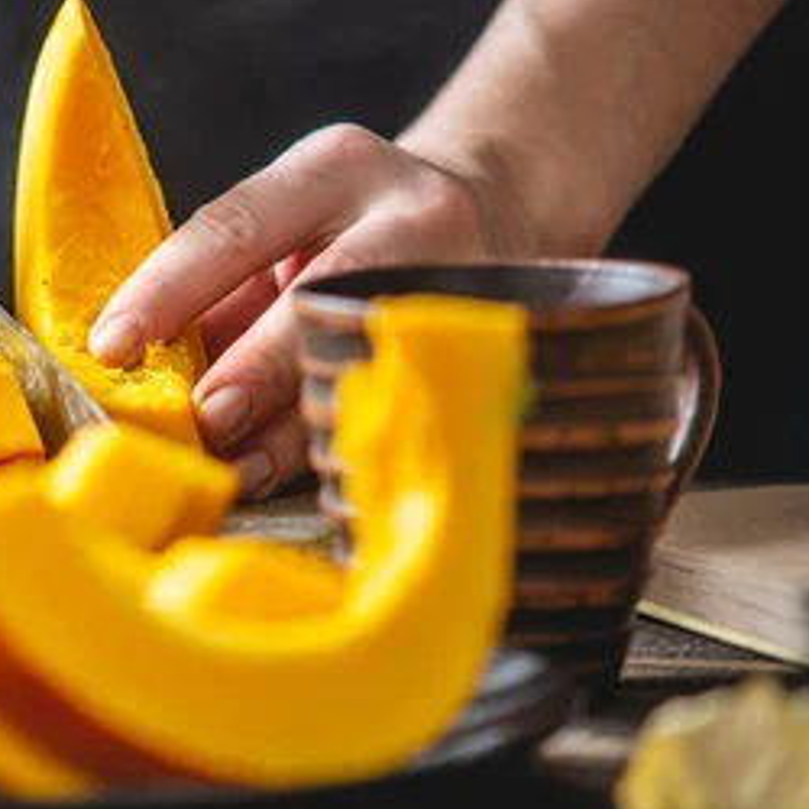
**Question:** does the knife at pixel <17, 351> sit further than 2000 mm away from the lens
Reply YES or NO.
**Answer:** NO

**Question:** I'm trying to tell which is farther from the camera, the ceramic mug at pixel <567, 435> or the pumpkin slice at pixel <260, 668>.
**Answer:** The ceramic mug is further away.

**Question:** what depth is pixel <273, 30> at
(in mm)
**Answer:** About 1467 mm.

**Question:** Kindly provide the distance between the knife at pixel <17, 351> and the pumpkin slice at pixel <260, 668>. (in mm)
**Answer:** Approximately 344 mm.

**Question:** Tell me how far into the scene pixel <674, 606> sits, measured from the camera. (in mm)
**Answer:** Roughly 1026 mm from the viewpoint.

